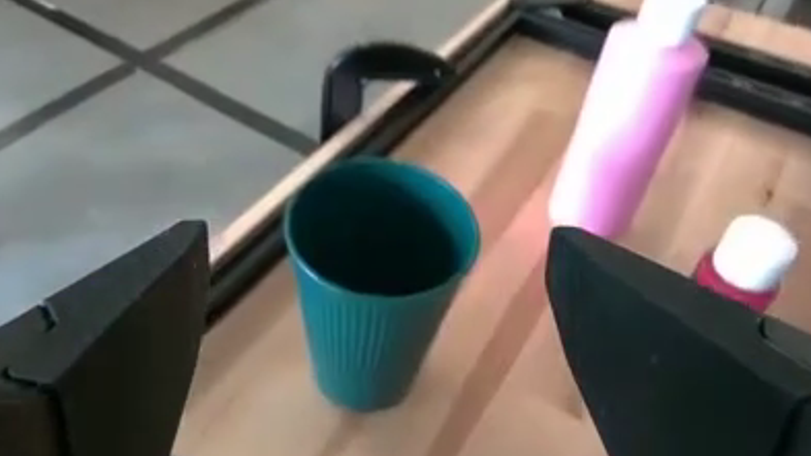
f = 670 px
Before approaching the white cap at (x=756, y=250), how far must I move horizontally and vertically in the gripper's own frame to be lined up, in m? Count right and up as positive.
(+0.180, -0.085)
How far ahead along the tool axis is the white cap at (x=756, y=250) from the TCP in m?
0.163
